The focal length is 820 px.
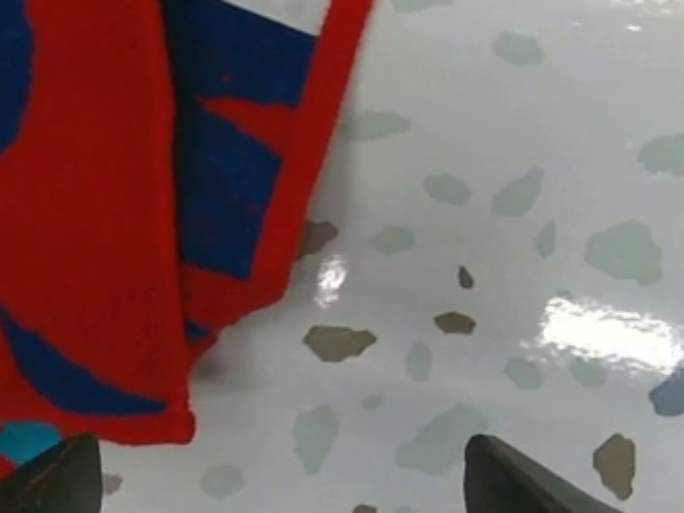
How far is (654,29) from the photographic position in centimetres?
19.5

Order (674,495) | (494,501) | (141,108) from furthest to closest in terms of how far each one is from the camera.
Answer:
(674,495) → (141,108) → (494,501)

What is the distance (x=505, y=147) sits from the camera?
20.5 centimetres

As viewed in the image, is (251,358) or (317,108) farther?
(251,358)

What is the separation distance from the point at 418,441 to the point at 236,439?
53mm

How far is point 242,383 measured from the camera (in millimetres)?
228

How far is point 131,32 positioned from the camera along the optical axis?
0.637 feet

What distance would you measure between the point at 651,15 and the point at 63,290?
0.15 metres

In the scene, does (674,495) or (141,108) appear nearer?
(141,108)

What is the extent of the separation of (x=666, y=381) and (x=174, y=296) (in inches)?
5.03

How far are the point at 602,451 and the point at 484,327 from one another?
0.05 meters

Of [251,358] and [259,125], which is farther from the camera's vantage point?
[251,358]

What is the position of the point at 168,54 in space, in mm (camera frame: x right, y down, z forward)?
(-43, -49, 204)

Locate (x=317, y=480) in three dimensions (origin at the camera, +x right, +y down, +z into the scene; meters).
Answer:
(-0.007, 0.065, 0.232)

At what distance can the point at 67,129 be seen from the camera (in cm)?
19.8

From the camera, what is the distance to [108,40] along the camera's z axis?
0.638ft

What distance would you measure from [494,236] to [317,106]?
2.16 inches

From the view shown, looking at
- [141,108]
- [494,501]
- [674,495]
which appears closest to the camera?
[494,501]

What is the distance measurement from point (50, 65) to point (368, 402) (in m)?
0.12

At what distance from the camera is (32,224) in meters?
0.20

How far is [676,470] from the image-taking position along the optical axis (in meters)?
0.22

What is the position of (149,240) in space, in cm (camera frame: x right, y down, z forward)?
(-4.7, -0.4, 19.8)

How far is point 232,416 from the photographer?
23.1cm
